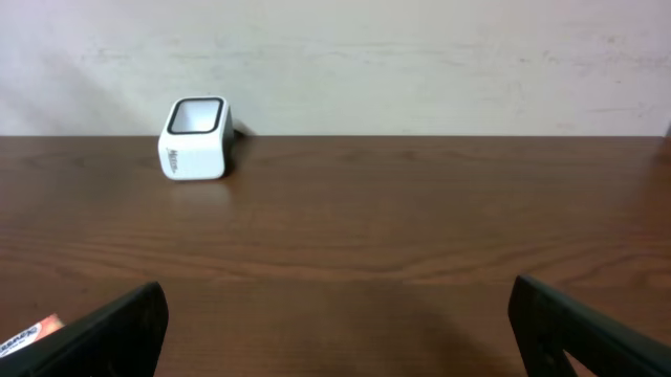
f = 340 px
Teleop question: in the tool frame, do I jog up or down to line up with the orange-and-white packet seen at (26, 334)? down
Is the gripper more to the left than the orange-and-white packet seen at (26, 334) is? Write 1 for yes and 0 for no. 0
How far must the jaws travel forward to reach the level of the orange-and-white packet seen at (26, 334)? 12.3 cm
